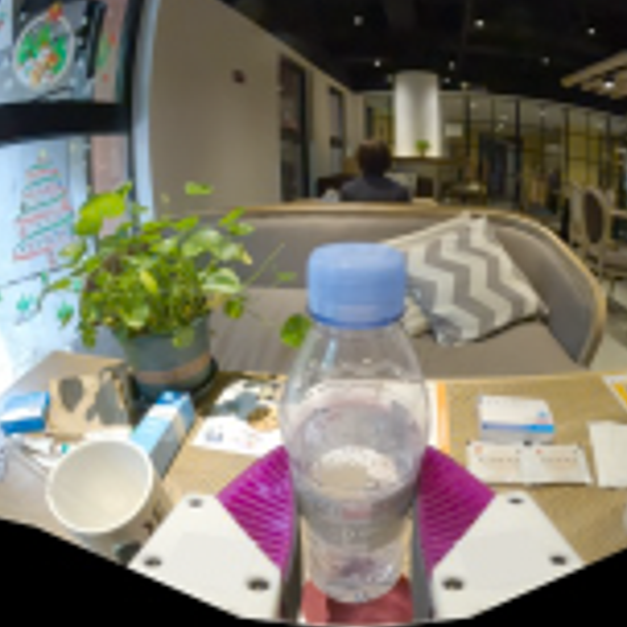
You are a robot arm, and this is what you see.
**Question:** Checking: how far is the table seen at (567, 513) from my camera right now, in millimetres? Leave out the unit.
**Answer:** 242

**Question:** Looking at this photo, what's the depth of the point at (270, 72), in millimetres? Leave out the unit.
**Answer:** 2841

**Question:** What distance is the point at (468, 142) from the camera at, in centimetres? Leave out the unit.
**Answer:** 505.6

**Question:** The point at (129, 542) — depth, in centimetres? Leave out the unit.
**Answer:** 15.8

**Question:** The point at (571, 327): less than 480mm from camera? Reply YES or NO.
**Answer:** NO

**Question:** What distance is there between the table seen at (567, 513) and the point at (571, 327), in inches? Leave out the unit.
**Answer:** 33.3

